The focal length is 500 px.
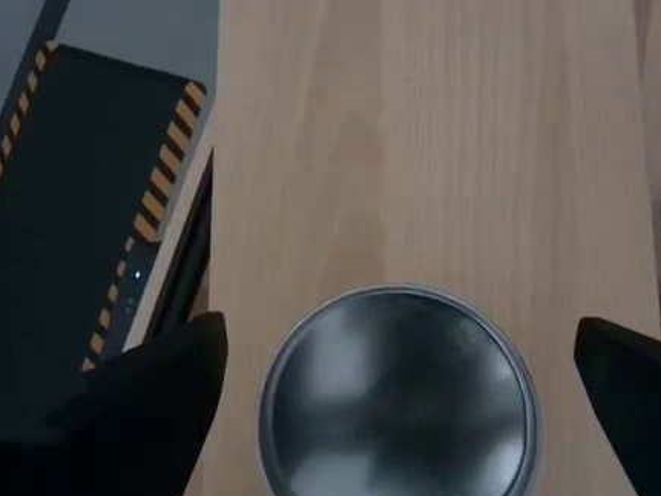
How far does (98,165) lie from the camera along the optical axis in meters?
1.378

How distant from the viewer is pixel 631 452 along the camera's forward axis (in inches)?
3.37

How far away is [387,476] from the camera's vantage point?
0.363 feet

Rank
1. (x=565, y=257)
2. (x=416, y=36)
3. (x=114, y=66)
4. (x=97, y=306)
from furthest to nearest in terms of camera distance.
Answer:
1. (x=114, y=66)
2. (x=97, y=306)
3. (x=416, y=36)
4. (x=565, y=257)

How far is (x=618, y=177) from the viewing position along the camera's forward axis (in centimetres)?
20.5

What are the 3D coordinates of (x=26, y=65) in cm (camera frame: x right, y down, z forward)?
(-86.1, -51.9, 147.7)

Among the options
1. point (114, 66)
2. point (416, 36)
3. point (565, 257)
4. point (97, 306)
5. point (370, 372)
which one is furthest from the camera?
point (114, 66)

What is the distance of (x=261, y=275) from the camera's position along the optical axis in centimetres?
22.5

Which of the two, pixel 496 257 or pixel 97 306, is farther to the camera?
pixel 97 306

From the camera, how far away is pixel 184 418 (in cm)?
8.6

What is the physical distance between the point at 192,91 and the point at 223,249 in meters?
1.251

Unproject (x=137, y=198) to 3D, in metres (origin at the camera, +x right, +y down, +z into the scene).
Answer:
(-0.504, -0.128, 1.342)

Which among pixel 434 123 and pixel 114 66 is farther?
pixel 114 66

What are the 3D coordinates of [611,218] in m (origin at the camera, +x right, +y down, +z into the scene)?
(0.120, -0.013, 0.203)

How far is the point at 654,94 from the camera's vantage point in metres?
0.353

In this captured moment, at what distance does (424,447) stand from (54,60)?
5.454 feet

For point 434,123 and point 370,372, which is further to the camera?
point 434,123

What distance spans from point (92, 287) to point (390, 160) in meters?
1.283

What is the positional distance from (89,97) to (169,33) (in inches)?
11.15

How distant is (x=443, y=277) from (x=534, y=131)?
7.6cm

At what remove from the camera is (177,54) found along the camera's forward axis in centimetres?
141.6

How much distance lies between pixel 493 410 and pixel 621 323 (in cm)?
11.9

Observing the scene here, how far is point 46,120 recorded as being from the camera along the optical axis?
4.691 ft
